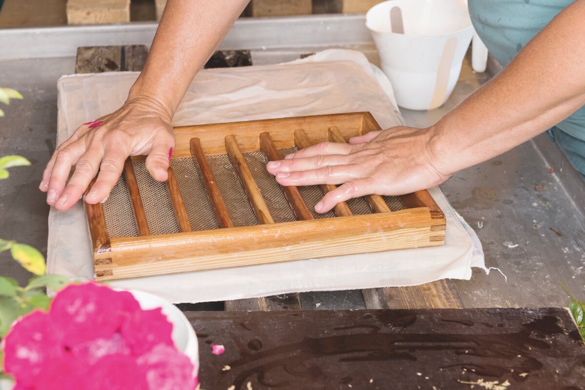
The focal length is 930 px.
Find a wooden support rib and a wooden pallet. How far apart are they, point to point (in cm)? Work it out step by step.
Wooden support rib: at (210, 184), depth ≈ 101.8 cm
Wooden pallet: at (292, 299), depth ≈ 96.2 cm
Difference in the image plane ≈ 15.0 cm
Depth difference = 101.8 - 96.2 = 5.6 cm
Total distance = √(difference in the image plane² + depth difference²) = √(15.0² + 5.6²) = 16.0 cm
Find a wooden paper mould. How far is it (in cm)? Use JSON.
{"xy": [246, 206], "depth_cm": 102.3}
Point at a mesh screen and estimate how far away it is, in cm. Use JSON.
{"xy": [202, 199], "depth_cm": 102.8}
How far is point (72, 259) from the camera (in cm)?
95.8
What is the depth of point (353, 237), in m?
0.96
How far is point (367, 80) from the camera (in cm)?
134.5
